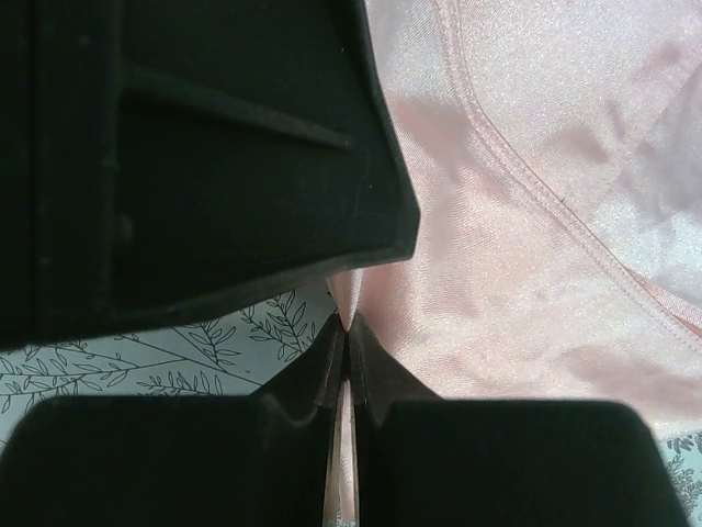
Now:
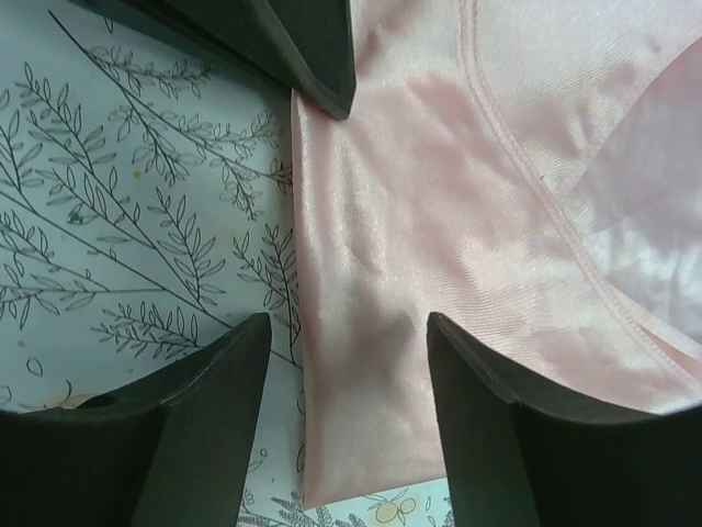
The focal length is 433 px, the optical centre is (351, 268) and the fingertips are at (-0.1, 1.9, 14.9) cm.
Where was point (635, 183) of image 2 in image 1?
[690, 173]
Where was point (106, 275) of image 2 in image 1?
[134, 354]
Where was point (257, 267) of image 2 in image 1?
[266, 327]
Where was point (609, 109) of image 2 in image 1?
[647, 99]
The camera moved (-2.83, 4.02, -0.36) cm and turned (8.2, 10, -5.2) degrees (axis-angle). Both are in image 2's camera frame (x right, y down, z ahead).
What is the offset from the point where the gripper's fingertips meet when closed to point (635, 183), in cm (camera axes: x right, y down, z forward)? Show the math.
Same point in image 1: (690, 173)
Lens distortion: small
Without the rotation = (690, 173) rotated by (-8.2, -10, 5.2) degrees = (581, 267)
Parallax in y = 267 - 183 = 84 px
Pixels from centre = 267 - 268 = -1 px
Depth = (focal length × move down - pixels from centre × move ahead) / parallax = (433 × 4.02 - (-1) × (-0.36)) / 84 = (1740.66 - 0.36) / 84 = 1740.3 / 84 = 20.7 cm
Right of the camera ≈ 13.8 cm
Down from the camera ≈ -4.1 cm
From the fingertips = (right, down, depth) - fingertips = (13.8, -4.1, 20.7) - (-0.1, 1.9, 14.9) = (13.9, -6.0, 5.8) cm
Is that point where the fingertips would close? no
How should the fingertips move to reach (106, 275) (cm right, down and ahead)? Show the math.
Same point in image 1: (134, 354)
Lens distortion: small
Without the rotation = (134, 354) rotated by (-8.2, -10, 5.2) degrees = (6, 408)
Parallax in y = 408 - 275 = 133 px
Pixels from centre = 408 - 268 = 140 px
Depth = (focal length × move down - pixels from centre × move ahead) / parallax = (433 × 4.02 - 140 × (-0.36)) / 133 = (1740.66 - (-50.4)) / 133 = 1791.06 / 133 = 13.5 cm
Right of the camera = (x - centre x) × depth / focal length = (106 - 351) × 13.5 / 433 = -7.6 cm
Down from the camera = (y - centre y) × depth / focal length = (275 - 268) × 13.5 / 433 = 0.2 cm
From the fingertips = (right, down, depth) - fingertips = (-7.6, 0.2, 13.5) - (-0.1, 1.9, 14.9) = (-7.5, -1.7, -1.4) cm
Is that point where the fingertips would close? no
